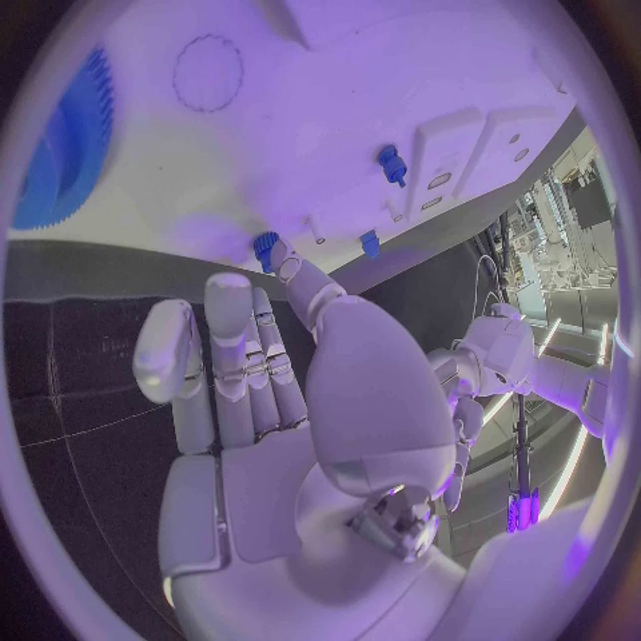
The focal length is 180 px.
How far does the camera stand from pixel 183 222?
8.2 centimetres

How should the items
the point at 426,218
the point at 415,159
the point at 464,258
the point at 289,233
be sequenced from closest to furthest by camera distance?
the point at 415,159, the point at 289,233, the point at 426,218, the point at 464,258

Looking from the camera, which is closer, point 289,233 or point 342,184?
point 342,184

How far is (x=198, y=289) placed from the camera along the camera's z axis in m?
0.16

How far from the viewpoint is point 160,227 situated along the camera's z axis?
0.07 m

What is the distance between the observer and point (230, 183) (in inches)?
3.02

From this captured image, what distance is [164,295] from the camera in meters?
0.14

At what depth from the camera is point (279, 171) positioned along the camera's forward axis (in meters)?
0.08

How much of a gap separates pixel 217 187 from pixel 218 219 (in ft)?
0.07

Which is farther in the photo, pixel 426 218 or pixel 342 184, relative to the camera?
pixel 426 218

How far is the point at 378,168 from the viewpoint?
10.4 centimetres

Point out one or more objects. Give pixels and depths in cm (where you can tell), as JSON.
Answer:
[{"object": "blue gear", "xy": [60, 140]}, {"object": "small blue peg", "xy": [266, 246], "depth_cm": 12.7}]

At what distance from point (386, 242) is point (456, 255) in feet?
1.77

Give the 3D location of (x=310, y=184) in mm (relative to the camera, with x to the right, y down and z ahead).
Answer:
(-3, -68, 102)

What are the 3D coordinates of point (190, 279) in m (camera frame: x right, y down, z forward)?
(-0.114, -0.030, 0.140)

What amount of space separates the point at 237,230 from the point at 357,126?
0.09 m

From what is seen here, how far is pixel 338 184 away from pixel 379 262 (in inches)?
10.68

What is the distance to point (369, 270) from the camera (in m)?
0.38
